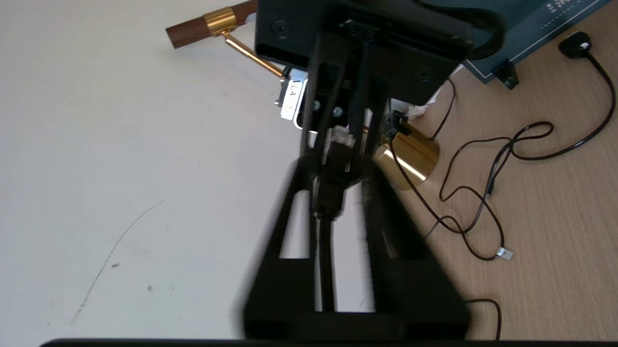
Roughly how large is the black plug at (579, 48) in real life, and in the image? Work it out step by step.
Actual span ≈ 4.0 cm
Endpoints: (568, 36), (586, 56)
Apparent span = sqrt((586 - 568)^2 + (56 - 36)^2) = 27 px
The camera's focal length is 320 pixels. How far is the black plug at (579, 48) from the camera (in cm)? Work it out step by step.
Distance = focal length * actual span / apparent span = 320 * 4.0 / 27 = 47.4 cm
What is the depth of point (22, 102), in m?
0.412
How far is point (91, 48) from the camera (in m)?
0.493
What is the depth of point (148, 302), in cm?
36.9
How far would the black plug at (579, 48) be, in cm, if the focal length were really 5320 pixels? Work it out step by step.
Distance = focal length * actual span / apparent span = 5320 * 4.0 / 27 = 788.1 cm
